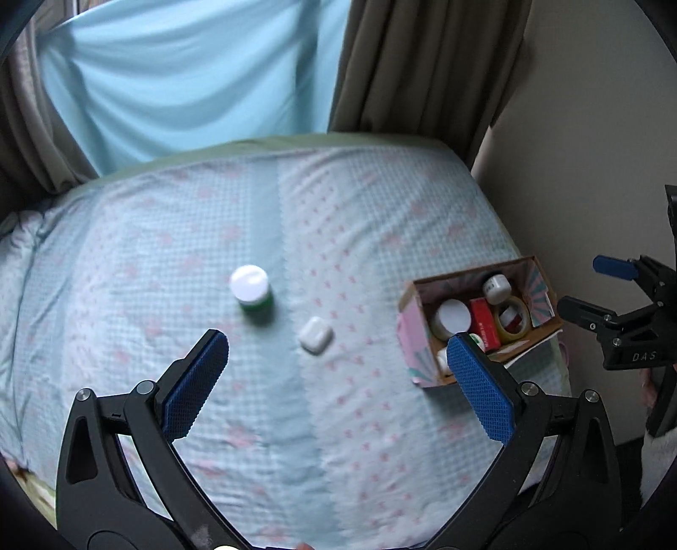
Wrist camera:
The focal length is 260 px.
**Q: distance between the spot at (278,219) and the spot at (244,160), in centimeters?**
23

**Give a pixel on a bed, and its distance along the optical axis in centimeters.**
(339,444), 34 centimetres

